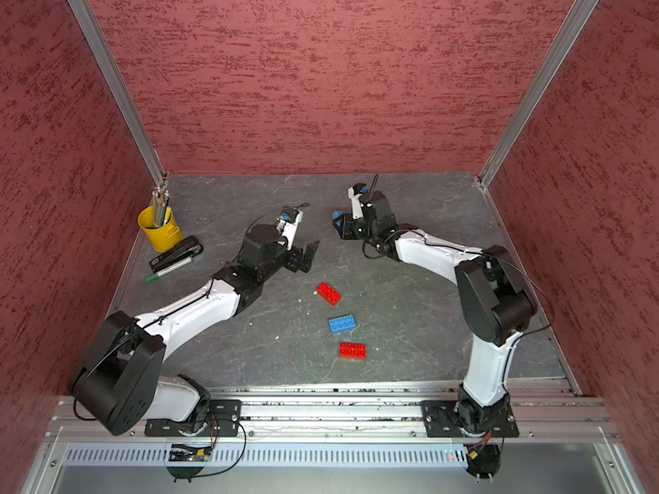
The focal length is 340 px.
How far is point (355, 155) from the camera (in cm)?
119.2
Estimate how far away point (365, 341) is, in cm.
87.0
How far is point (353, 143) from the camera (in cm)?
114.4
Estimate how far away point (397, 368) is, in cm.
82.9
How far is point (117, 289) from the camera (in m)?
1.009
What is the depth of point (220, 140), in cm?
114.7
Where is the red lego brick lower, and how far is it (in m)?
(346, 350), 0.838 m
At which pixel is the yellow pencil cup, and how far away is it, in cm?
(163, 238), 97.8 cm
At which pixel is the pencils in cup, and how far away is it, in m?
(161, 203), 0.944 m
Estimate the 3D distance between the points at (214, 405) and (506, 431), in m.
0.632
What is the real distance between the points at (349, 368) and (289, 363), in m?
0.147
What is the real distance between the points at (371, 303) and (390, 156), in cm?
52.7
